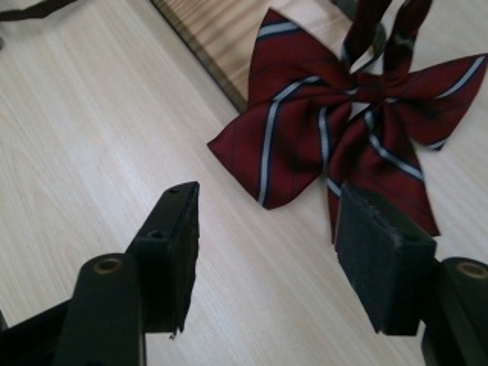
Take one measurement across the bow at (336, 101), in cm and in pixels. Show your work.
True size ≈ 12.5 cm
Endpoints: (250, 76), (449, 135)
Size in pixels = √((449 − 250)² + (135 − 76)²) = 208 px
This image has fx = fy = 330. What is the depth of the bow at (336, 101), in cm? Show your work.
Depth = focal length × true size ÷ size in pixels = 330 × 12.5 ÷ 208 = 19.8 cm
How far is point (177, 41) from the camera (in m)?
0.250
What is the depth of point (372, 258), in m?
0.080
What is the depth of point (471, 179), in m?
0.204
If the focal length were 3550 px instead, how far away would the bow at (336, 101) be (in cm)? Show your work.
Depth = focal length × true size ÷ size in pixels = 3550 × 12.5 ÷ 208 = 213.3 cm
